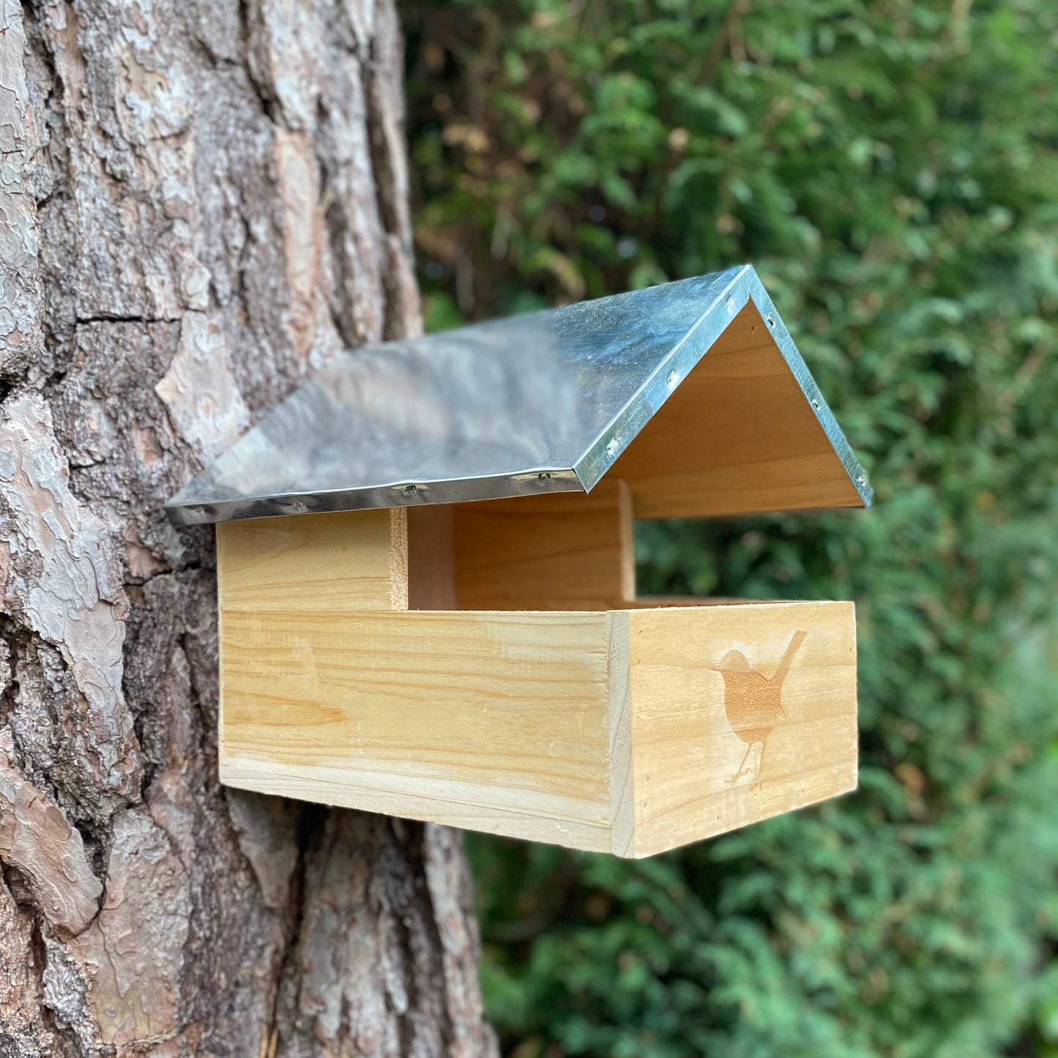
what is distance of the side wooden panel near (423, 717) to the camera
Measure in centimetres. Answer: About 67.0 cm.
